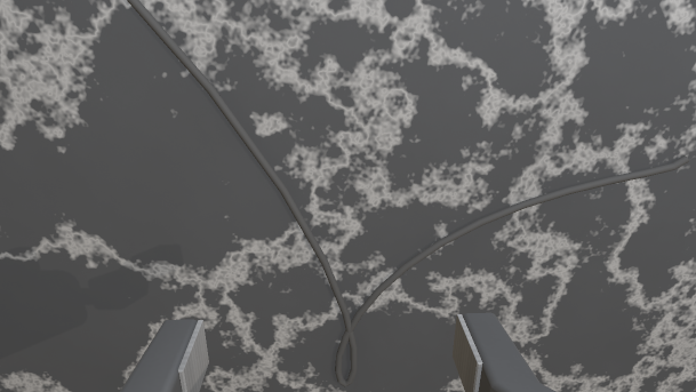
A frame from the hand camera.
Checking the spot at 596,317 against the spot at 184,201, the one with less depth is the spot at 184,201.
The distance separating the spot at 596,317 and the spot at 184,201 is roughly 10.7 inches.
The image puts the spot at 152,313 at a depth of 11.4 inches.
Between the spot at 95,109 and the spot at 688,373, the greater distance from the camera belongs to the spot at 688,373.
